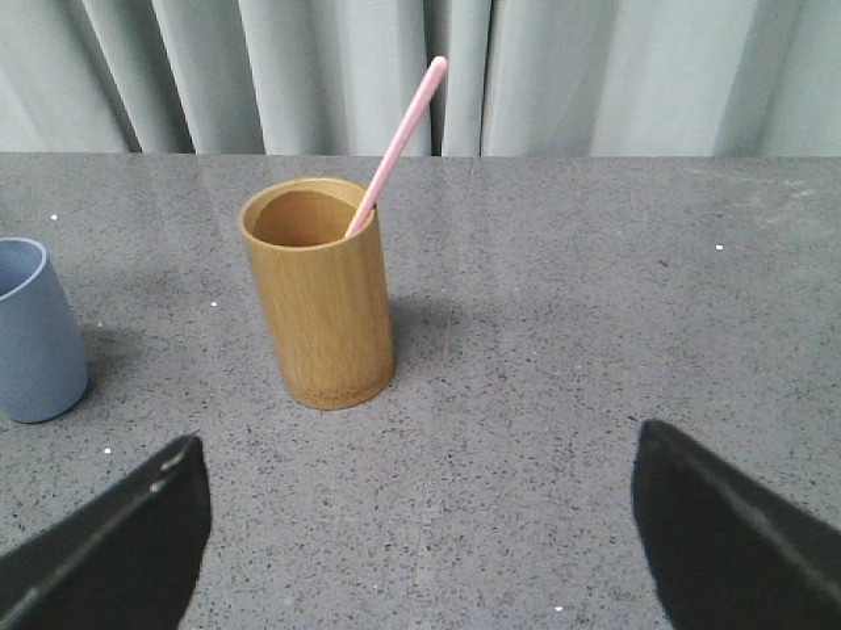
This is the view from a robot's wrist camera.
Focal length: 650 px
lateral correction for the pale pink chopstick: 0.5 centimetres to the right
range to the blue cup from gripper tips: 36.6 centimetres
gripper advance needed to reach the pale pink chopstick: 23.4 centimetres
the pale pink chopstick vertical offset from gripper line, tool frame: 6.4 centimetres up
